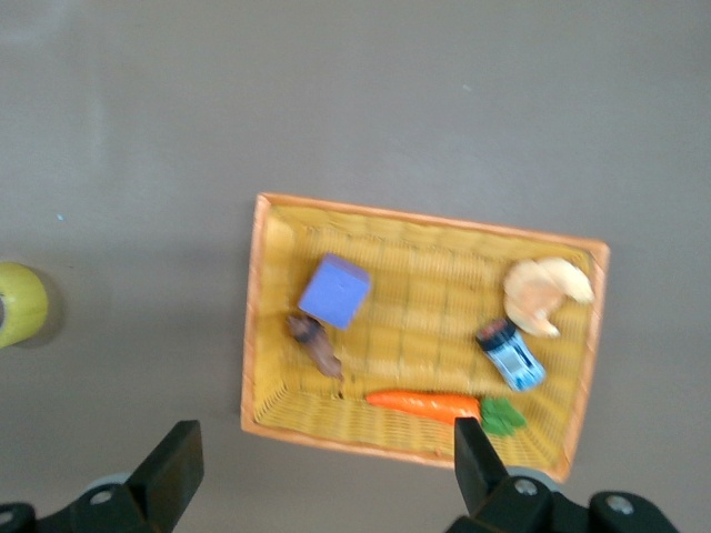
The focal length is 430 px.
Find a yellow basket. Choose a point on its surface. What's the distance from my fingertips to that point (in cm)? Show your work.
Where the fingertips would meet: pixel (329, 424), depth: about 16.4 cm
Yellow basket: pixel (438, 269), depth: about 53.7 cm
Forward = object depth - fingertip depth = 53.7 - 16.4 = 37.3 cm
Right of the fingertips: about 11.1 cm
Down from the fingertips: about -5.9 cm
Total distance = sqrt(forward^2 + right^2 + down^2) = sqrt(37.3^2 + 11.1^2 + (-5.9)^2) = 39.4 cm
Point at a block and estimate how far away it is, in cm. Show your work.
Pixel: (334, 294)
Edge pixels: (321, 320), (351, 263)
Size in the image = sqrt((351 - 321)^2 + (320 - 263)^2) = 64 px
Physical size: about 7.6 cm
Depth = focal length * physical size / size in the image = 430 * 7.6 / 64 = 51.1 cm
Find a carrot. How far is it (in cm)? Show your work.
Pixel: (442, 408)
Edge pixels: (368, 403), (480, 411)
Size in the image = sqrt((480 - 368)^2 + (411 - 403)^2) = 112 px
Physical size: about 13.9 cm
Depth = focal length * physical size / size in the image = 430 * 13.9 / 112 = 53.4 cm
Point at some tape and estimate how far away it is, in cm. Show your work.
Pixel: (23, 297)
Edge pixels: (23, 265), (23, 339)
Size in the image = 339 - 265 = 74 px
Physical size: about 9.5 cm
Depth = focal length * physical size / size in the image = 430 * 9.5 / 74 = 55.2 cm
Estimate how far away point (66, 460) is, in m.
0.59
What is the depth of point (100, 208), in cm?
54.9
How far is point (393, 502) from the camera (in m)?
0.57
